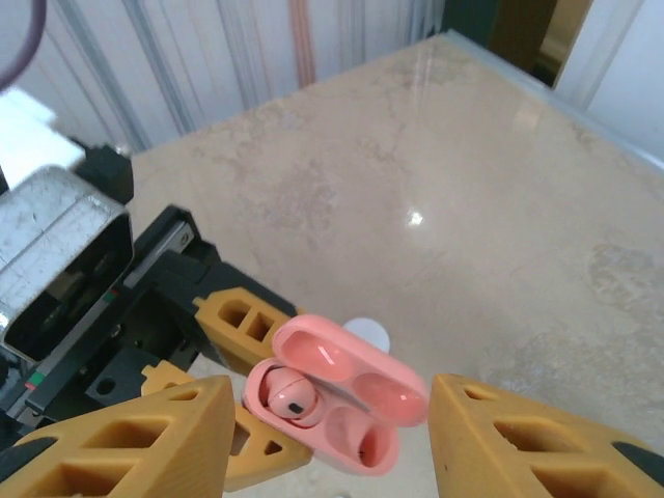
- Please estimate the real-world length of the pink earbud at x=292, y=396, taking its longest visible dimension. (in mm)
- Maybe 23 mm.
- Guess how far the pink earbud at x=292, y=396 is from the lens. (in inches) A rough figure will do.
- 5 in or so.
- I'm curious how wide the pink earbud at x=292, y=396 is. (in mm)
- roughly 16 mm
